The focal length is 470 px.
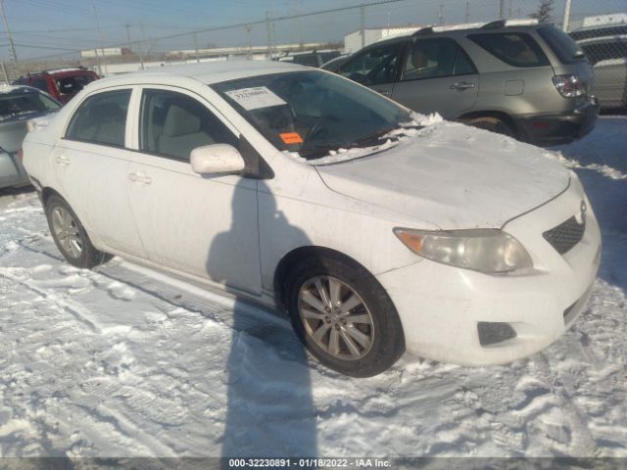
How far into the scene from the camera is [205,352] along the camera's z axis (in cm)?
299

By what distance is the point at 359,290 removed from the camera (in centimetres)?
240

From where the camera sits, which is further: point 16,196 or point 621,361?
point 16,196

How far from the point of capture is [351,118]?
10.8 feet

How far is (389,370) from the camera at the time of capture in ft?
8.84

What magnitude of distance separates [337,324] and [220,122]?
1.44m

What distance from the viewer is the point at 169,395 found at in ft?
8.72

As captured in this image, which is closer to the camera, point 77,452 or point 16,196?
point 77,452

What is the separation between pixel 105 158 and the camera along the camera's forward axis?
3627 mm

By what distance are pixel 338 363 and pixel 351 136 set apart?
1.44 meters

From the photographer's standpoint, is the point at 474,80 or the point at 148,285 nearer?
the point at 148,285

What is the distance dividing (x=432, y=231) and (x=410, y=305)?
1.24 feet

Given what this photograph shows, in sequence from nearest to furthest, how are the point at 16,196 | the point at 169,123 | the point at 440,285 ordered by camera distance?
the point at 440,285 < the point at 169,123 < the point at 16,196

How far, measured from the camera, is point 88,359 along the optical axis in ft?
9.89

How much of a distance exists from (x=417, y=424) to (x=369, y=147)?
1.63 metres

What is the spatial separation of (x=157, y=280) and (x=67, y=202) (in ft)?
3.49

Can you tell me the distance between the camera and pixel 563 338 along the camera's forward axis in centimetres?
283

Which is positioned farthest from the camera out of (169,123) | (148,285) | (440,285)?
(148,285)

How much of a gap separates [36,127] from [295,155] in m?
3.51

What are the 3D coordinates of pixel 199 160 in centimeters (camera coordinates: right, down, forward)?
(-64, -42, 265)

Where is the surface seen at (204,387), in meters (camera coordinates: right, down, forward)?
(-0.62, 0.87, 2.69)

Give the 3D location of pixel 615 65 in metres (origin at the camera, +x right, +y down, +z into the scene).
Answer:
(5.22, -2.93, 8.13)

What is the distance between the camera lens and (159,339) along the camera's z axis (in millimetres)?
3160
